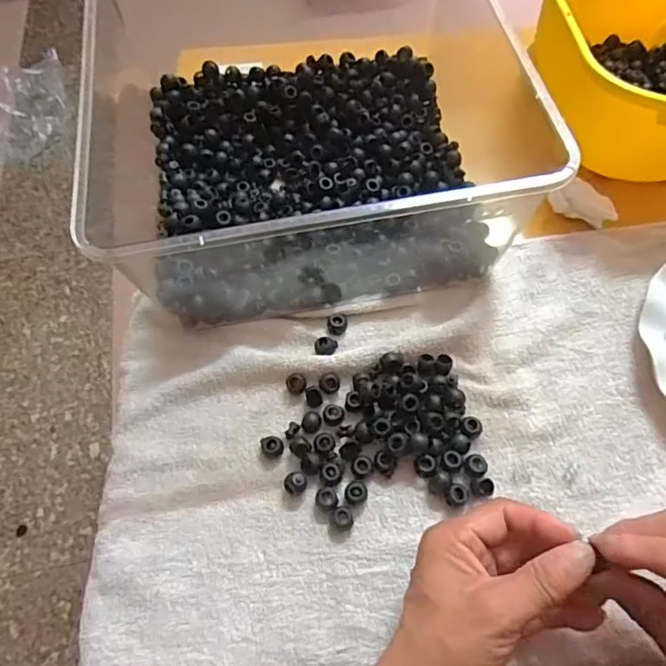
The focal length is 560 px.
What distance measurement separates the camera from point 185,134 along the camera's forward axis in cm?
50.8

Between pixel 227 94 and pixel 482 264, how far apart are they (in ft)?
0.948

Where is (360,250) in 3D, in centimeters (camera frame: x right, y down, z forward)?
(2.2, -6.9, 46.1)

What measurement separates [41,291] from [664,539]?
1.123 metres

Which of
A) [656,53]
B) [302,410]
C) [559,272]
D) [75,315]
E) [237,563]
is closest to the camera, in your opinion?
[237,563]

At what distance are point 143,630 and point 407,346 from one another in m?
0.257

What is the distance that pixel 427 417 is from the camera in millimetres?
392

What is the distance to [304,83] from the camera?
0.525m

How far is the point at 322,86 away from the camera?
1.720 feet

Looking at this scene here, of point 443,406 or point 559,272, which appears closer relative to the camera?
point 443,406

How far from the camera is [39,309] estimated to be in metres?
1.075

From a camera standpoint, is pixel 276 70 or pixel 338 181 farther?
pixel 276 70

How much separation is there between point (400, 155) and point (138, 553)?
0.380 metres

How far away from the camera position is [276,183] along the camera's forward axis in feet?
1.683

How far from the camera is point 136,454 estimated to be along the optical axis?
0.400m

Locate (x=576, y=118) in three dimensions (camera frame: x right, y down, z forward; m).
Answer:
(0.206, -0.182, 0.472)

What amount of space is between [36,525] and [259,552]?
0.668m

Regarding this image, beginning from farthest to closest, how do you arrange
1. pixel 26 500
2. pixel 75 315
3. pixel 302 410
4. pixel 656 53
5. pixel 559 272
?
pixel 75 315
pixel 26 500
pixel 656 53
pixel 559 272
pixel 302 410

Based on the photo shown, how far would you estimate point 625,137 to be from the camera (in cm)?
44.7

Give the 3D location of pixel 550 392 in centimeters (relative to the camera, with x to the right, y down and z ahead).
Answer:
(16.0, 4.4, 41.0)

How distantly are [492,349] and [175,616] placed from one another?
0.287 meters

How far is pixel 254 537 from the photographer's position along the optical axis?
0.371m

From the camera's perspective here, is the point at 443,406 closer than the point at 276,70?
Yes
